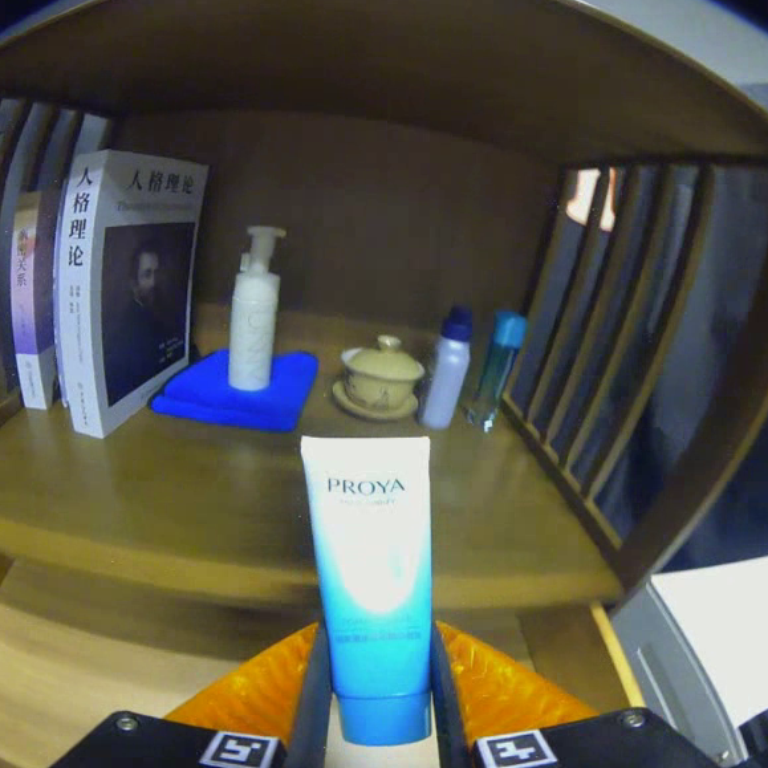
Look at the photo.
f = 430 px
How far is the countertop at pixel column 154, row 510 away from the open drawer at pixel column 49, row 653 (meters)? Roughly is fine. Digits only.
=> 0.18
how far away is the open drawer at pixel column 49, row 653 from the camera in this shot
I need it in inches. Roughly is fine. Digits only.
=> 9
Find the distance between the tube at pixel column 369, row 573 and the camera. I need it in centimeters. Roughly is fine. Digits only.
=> 12
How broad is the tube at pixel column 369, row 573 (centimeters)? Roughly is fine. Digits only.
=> 3
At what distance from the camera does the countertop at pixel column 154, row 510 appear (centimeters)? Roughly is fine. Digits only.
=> 26
